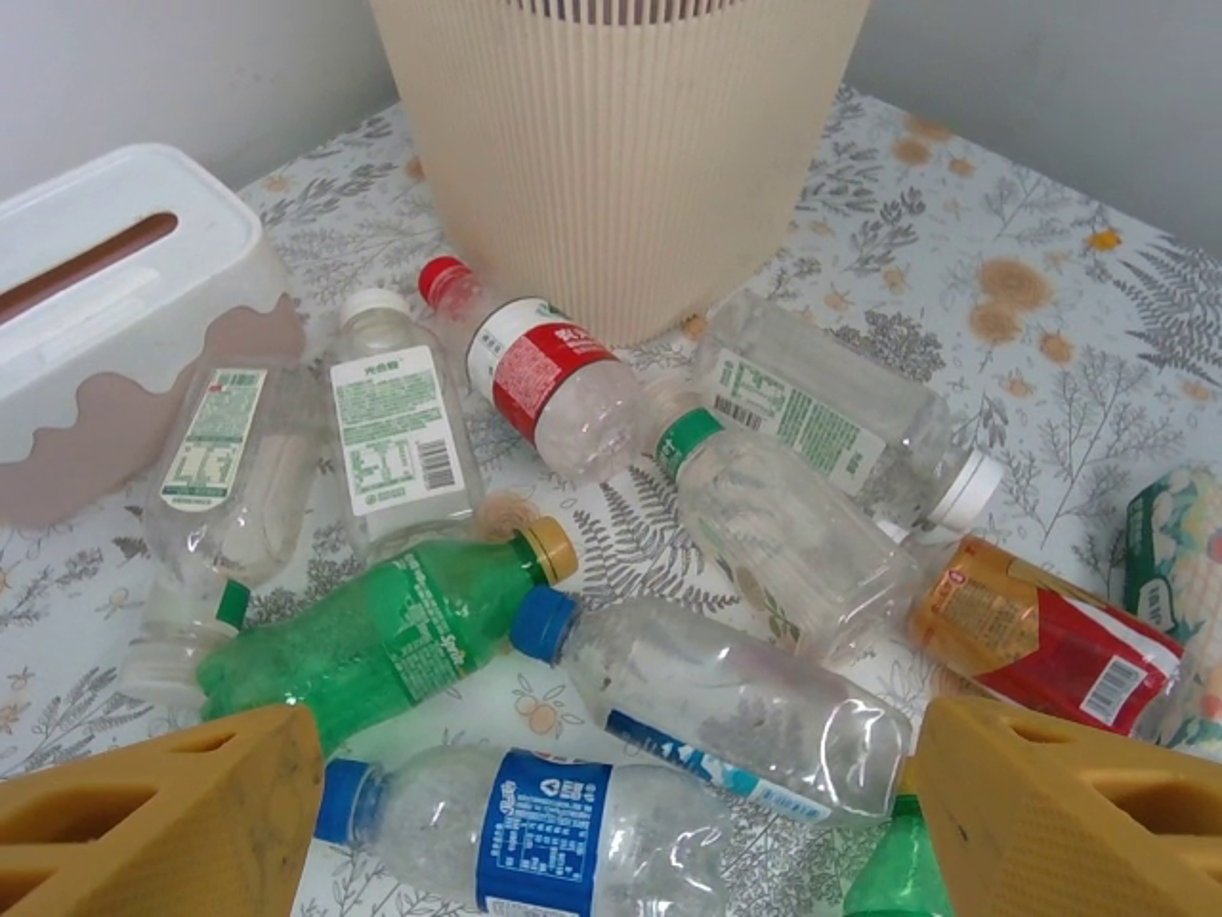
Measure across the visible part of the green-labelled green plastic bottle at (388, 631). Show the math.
Actual span ≈ 5.7 cm
Opposite edges: (361, 577), (423, 700)
Span in pixels = √((423 - 361)² + (700 - 577)²) = 138 px
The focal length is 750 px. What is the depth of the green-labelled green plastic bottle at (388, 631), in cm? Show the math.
Distance from the camera = focal length · actual span / span in pixels = 750 · 5.7 / 138 = 31.0 cm
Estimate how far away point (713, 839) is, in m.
0.271
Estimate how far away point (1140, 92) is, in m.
0.594
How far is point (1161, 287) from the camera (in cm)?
49.0
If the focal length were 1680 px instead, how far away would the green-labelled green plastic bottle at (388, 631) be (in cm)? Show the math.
Distance from the camera = focal length · actual span / span in pixels = 1680 · 5.7 / 138 = 69.4 cm
